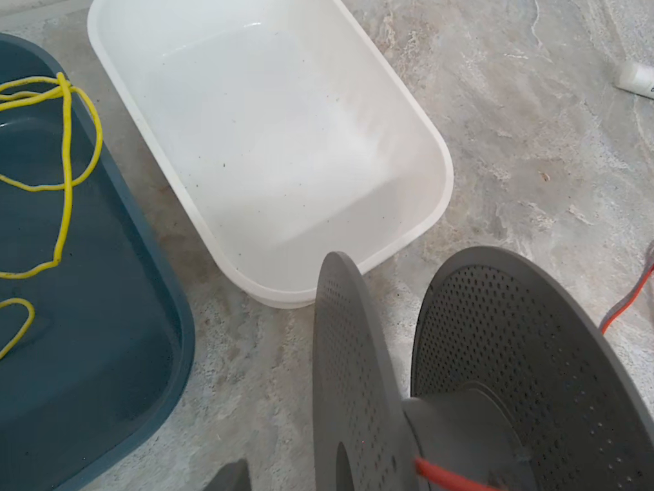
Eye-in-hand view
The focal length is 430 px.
- Please compare the white tub at pixel (x=271, y=111) and the teal tub at pixel (x=171, y=293) and say which is nearer to the camera.
- the teal tub
- Tell me the depth offset from point (x=269, y=334) to point (x=322, y=77). Roughly is fine.
- approximately 0.07 m
- Less than 0.6 m from the camera: is that where point (x=10, y=250) is? Answer yes or no.
- yes
